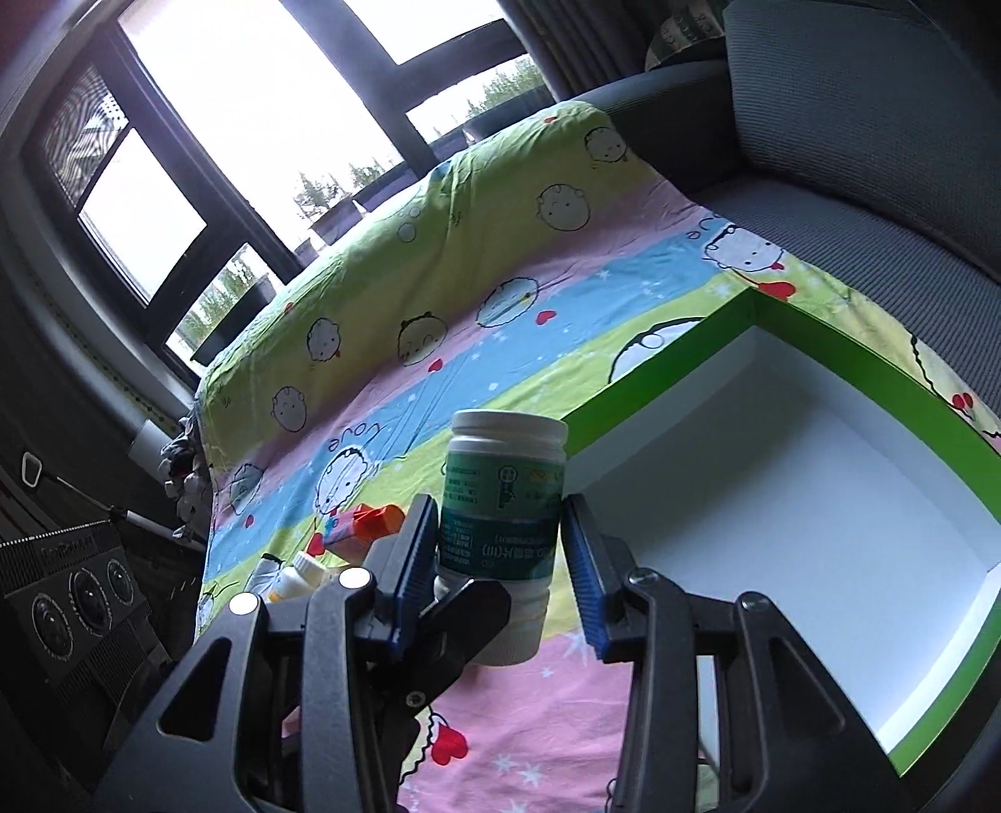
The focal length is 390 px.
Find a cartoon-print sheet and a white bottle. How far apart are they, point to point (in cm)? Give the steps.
Cartoon-print sheet: pixel (526, 300), depth ≈ 49.4 cm
White bottle: pixel (505, 461), depth ≈ 10.8 cm
Gap in the image plane ≈ 16.1 cm
Depth gap = 49.4 - 10.8 = 38.6 cm
Total distance = √(gap in the image plane² + depth gap²) = √(16.1² + 38.6²) = 41.8 cm
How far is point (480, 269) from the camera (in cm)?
56.6
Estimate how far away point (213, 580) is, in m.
0.476
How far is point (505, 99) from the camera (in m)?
1.013
